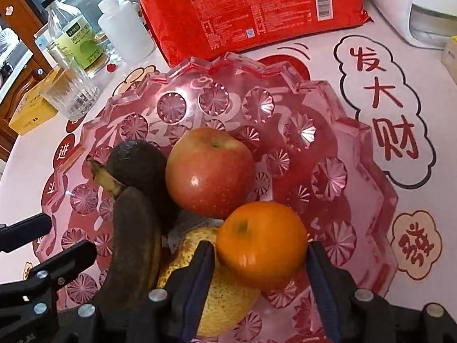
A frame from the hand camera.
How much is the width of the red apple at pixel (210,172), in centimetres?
About 6.6 cm, judging by the image.
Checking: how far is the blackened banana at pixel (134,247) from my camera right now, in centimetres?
13.5 cm, roughly.
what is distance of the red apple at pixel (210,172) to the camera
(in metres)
It's about 0.161 m away.
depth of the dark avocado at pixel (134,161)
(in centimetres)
Maybe 17.0 cm.
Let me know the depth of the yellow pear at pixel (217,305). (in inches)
Roughly 4.8 in.
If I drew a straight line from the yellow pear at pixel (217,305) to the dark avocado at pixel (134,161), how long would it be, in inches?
That's roughly 4.7 in.
